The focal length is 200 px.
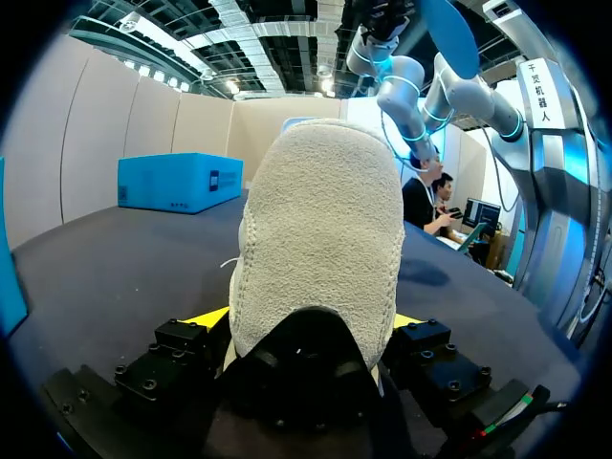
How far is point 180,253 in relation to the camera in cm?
22.3

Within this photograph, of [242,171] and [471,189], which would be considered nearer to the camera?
[242,171]

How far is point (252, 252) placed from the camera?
0.077 m

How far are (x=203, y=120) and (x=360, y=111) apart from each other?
77.54 inches

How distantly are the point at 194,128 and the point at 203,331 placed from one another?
281.9 centimetres

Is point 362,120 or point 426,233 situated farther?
point 362,120

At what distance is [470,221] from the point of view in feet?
6.230

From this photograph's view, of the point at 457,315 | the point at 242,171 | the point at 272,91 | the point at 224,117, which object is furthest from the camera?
the point at 272,91

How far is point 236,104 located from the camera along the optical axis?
233.9 centimetres

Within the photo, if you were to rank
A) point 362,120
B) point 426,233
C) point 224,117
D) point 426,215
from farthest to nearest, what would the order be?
point 224,117
point 362,120
point 426,215
point 426,233

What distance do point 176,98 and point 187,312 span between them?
8.914 feet

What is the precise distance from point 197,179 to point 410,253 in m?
0.472

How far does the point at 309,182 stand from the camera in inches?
3.08

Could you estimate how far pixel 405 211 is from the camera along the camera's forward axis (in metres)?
1.244

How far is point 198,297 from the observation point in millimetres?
153

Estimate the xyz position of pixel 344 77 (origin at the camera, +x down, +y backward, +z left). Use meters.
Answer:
(-4.253, -4.213, -1.107)

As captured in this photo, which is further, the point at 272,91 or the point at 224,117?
the point at 272,91

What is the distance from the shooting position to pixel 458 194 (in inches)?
77.25

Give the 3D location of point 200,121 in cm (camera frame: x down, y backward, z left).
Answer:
(-147.7, -210.6, 136.1)

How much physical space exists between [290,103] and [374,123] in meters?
1.130

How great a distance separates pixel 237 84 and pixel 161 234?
20.220ft

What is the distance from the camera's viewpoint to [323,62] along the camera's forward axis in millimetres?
3532

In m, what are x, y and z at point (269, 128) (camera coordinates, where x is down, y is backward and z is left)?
(-1.361, -2.328, 0.448)
